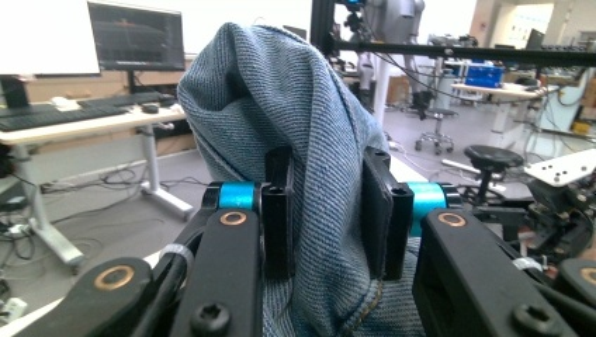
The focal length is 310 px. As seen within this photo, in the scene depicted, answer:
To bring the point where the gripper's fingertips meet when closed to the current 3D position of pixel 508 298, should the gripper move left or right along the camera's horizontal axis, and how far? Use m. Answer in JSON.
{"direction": "right", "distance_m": 0.027}

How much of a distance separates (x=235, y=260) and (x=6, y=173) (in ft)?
9.47

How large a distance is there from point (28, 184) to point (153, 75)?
1.34 metres

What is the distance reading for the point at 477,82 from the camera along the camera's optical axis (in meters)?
2.54

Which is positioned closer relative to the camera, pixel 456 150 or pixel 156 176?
pixel 156 176

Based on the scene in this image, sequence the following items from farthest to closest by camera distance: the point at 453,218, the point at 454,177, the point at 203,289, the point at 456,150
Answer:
the point at 456,150 → the point at 454,177 → the point at 453,218 → the point at 203,289

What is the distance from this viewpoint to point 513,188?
242.3 centimetres

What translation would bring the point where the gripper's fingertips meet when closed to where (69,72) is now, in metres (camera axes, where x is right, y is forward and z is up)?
(-1.016, 1.217, 0.430)

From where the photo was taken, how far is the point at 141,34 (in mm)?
1599

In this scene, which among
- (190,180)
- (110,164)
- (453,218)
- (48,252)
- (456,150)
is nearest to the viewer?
(453,218)

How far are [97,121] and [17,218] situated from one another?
862 millimetres

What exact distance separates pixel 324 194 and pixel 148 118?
147.1cm

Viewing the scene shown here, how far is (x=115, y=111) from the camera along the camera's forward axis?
4.457ft

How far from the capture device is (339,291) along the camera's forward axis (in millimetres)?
90

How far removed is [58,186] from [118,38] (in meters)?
1.18

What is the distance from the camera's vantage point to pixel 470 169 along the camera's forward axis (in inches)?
105.06

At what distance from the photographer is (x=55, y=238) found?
4.671 feet

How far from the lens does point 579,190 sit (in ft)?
1.09

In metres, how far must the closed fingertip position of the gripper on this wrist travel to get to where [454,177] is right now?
2.77

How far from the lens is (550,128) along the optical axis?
11.476ft

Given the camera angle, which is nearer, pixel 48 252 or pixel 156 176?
pixel 48 252

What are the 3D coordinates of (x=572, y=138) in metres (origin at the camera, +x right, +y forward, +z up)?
(3.137, 3.457, 0.341)

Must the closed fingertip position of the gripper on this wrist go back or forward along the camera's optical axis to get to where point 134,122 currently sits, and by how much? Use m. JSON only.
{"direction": "forward", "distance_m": 1.205}

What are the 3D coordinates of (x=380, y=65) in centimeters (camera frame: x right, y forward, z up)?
(57.7, 214.3, 72.5)

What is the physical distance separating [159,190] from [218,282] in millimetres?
2049

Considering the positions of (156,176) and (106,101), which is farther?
(156,176)

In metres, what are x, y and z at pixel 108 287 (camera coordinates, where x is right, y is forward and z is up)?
(-0.035, 0.056, -0.022)
